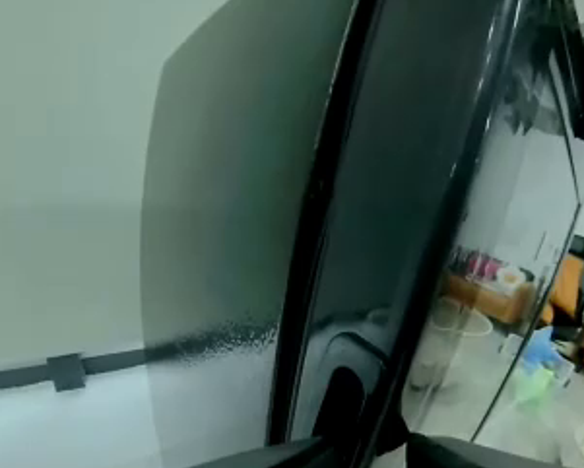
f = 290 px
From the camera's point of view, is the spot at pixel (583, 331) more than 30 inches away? Yes.
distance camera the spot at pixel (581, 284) 1.578 meters.
